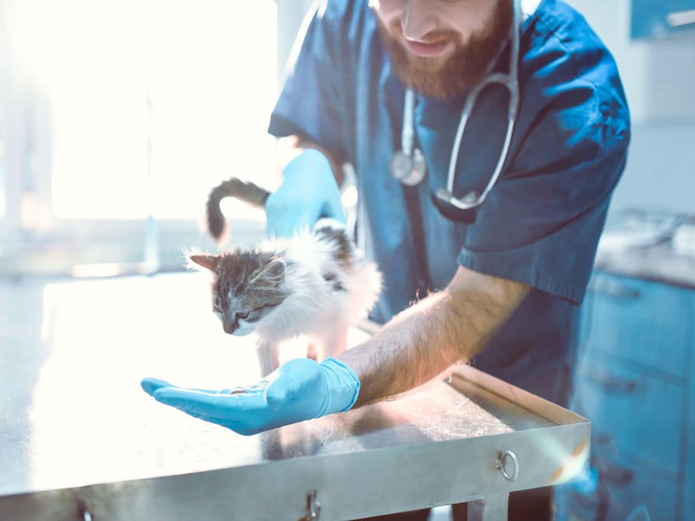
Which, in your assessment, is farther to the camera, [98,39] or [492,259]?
[98,39]

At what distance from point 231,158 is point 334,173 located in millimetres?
158

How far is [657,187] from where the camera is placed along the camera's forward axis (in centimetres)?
216

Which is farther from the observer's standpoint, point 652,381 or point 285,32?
point 652,381

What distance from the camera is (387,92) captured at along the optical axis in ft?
3.12

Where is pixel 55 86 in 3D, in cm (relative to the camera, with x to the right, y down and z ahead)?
(-48, -29, 109)

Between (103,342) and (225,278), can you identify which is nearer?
(225,278)

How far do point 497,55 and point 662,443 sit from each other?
4.16 ft

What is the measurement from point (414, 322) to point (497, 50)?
33 centimetres

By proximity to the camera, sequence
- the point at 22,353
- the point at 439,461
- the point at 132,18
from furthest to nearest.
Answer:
the point at 132,18, the point at 22,353, the point at 439,461

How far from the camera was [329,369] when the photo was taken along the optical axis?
650mm

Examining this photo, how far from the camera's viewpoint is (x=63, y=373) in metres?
0.79

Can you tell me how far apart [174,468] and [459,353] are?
14.7 inches

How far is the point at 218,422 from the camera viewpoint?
22.6 inches

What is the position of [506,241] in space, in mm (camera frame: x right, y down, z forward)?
(182, -22, 786)

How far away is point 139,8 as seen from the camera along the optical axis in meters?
1.03

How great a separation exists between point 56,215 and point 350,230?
0.55 metres

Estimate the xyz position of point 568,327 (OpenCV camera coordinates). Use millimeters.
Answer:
(292, 89, 910)

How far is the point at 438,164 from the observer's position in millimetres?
886

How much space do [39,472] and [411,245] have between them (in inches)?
22.4

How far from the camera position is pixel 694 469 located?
1.61m

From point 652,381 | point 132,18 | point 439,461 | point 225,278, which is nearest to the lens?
point 439,461

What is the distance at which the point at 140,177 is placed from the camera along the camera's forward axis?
0.97 metres
